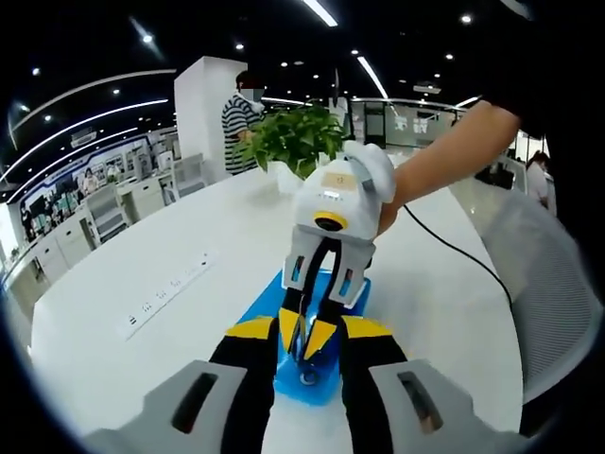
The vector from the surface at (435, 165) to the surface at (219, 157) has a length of 3.15 m.
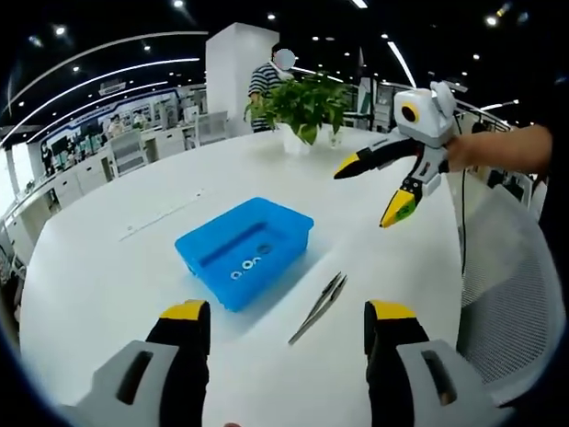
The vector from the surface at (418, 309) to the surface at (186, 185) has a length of 0.62 m.
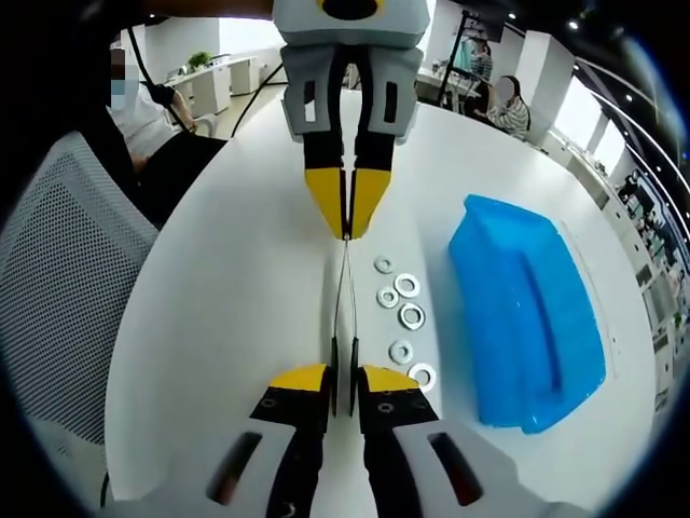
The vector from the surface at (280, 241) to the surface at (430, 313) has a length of 0.12 m.
